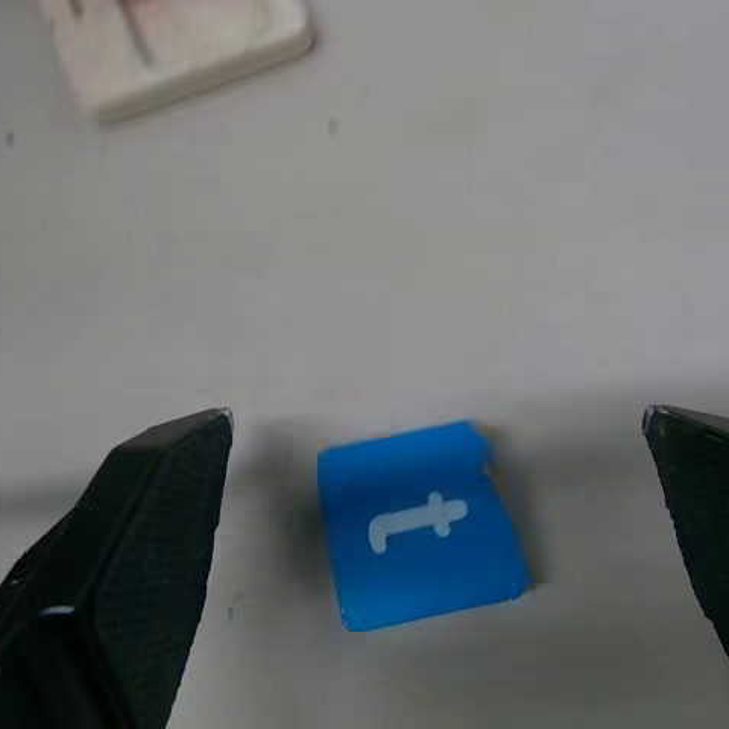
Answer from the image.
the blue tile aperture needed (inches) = 1.2
